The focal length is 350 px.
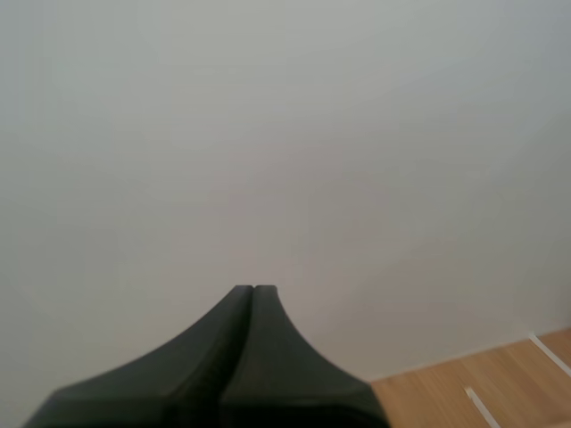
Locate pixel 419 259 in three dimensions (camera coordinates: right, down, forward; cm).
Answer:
(17.9, 6.5, 48.4)

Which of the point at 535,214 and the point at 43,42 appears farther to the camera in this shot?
the point at 535,214

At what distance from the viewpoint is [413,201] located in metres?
0.434

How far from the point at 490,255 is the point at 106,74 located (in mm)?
530

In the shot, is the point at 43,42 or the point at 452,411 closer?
the point at 43,42

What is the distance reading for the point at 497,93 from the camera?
1.251 ft

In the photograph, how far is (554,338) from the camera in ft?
1.996

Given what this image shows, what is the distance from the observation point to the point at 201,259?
0.421m

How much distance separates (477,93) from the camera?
377mm

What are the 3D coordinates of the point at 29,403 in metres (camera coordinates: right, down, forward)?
(-0.370, 0.269, 0.486)

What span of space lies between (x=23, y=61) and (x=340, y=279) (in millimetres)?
410

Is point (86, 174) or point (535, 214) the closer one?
point (86, 174)

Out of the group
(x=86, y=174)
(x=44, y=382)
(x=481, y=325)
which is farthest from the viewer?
(x=481, y=325)

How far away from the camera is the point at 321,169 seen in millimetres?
390

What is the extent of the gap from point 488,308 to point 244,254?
1.364 feet

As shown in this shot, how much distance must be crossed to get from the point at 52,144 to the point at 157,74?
0.405 feet

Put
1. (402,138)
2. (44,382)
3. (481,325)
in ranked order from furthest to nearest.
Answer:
(481,325)
(44,382)
(402,138)

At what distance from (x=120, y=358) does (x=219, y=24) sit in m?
0.445

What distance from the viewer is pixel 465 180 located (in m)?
0.431

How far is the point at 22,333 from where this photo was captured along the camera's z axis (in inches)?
16.92

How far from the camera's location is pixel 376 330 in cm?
53.9

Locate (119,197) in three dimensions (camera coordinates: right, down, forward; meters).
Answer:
(-0.181, -0.017, 0.364)

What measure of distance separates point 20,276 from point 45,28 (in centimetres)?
27.2
